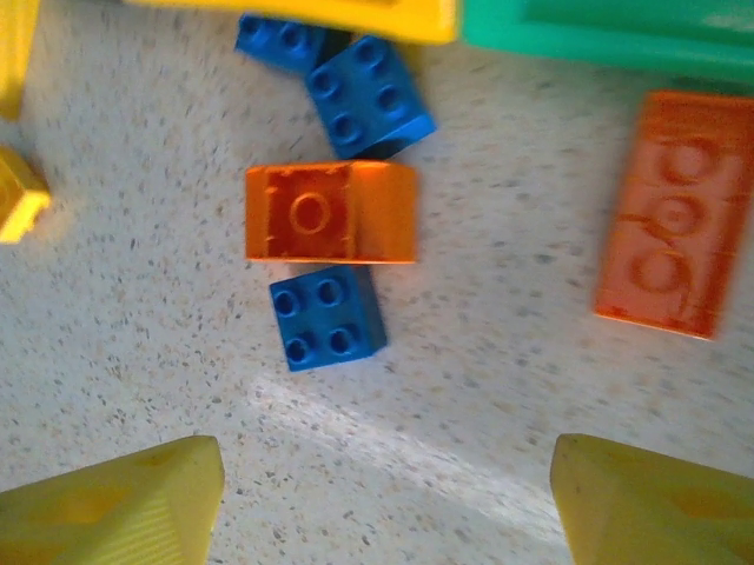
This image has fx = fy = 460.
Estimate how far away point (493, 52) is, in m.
0.15
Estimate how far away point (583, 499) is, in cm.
8.0
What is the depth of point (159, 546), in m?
0.07
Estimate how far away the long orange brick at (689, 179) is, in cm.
12.4
